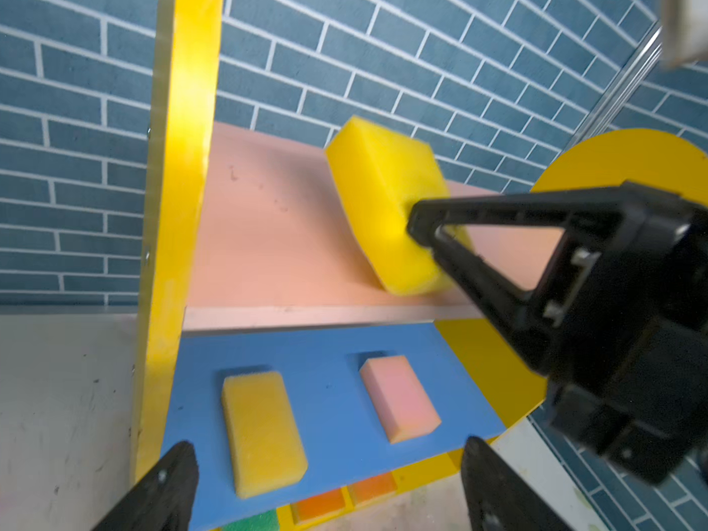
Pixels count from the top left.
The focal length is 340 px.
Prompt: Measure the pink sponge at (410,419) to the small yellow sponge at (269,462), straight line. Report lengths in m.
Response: About 0.185 meters, straight-line.

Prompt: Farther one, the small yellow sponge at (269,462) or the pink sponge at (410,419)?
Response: The pink sponge is further.

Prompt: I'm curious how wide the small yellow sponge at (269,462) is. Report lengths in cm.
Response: Around 7.1 centimeters across.

